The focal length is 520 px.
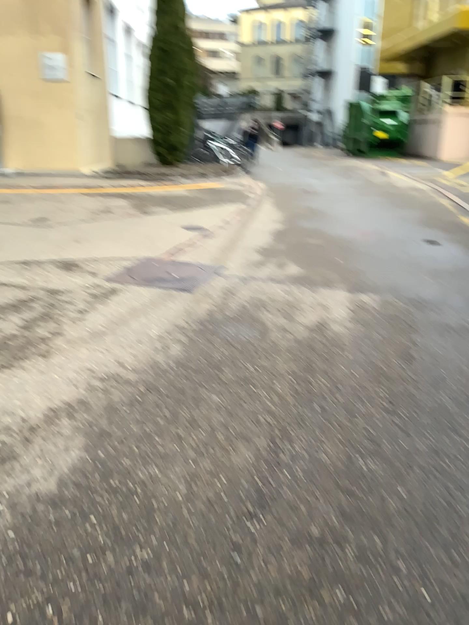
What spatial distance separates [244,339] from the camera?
10.9 feet

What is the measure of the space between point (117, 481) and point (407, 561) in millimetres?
1086

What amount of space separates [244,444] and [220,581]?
0.72 m

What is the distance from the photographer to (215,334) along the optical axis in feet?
11.1

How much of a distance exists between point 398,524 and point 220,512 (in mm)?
640

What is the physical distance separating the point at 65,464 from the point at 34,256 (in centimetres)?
331

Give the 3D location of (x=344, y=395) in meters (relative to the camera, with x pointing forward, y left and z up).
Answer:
(2.70, -0.58, -0.47)

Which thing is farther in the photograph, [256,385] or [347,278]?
[347,278]

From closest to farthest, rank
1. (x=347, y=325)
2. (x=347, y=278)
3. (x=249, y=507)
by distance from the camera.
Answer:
(x=249, y=507), (x=347, y=325), (x=347, y=278)

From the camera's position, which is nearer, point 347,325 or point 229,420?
point 229,420

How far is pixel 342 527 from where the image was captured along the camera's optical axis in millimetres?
1839

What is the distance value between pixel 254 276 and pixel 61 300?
5.56 ft

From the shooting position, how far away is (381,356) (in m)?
3.16

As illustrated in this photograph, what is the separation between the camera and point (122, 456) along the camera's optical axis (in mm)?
2166

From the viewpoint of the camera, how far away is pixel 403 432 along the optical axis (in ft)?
7.88

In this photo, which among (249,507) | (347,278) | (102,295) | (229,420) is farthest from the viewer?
(347,278)

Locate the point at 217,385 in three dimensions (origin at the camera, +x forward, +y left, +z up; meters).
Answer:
(2.75, 0.09, -0.43)

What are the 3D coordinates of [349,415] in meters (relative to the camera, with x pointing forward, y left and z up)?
(2.52, -0.56, -0.53)

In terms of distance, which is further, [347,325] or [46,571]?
[347,325]

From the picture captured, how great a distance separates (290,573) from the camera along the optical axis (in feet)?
5.33

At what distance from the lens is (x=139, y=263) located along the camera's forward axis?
4930 millimetres

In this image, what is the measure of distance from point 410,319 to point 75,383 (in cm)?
236

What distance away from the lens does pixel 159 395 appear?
264 centimetres
